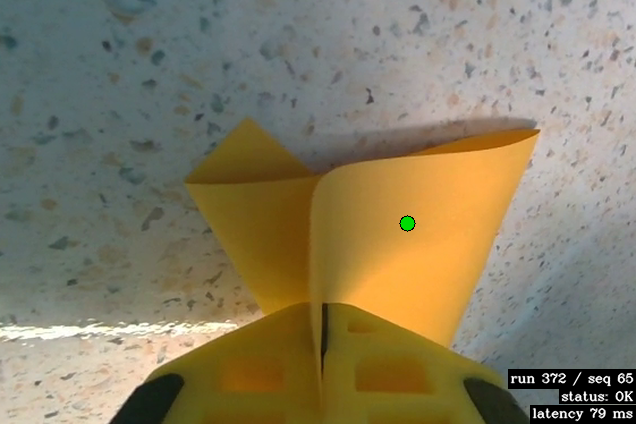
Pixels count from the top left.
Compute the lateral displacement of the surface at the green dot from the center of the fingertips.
right: 1.9 cm
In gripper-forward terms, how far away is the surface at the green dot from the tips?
1.7 cm
